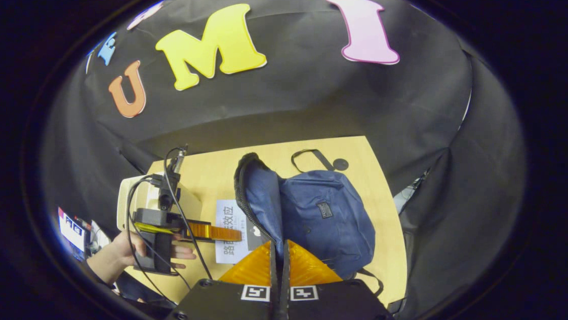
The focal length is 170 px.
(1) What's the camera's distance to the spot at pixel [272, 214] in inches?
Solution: 5.8
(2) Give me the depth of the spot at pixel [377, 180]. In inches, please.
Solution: 19.5
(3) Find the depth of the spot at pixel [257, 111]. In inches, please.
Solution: 22.3
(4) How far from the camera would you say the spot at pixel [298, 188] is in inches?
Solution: 17.7
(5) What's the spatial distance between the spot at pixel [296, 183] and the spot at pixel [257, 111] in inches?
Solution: 12.5
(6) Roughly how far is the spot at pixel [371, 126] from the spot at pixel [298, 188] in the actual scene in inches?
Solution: 16.4
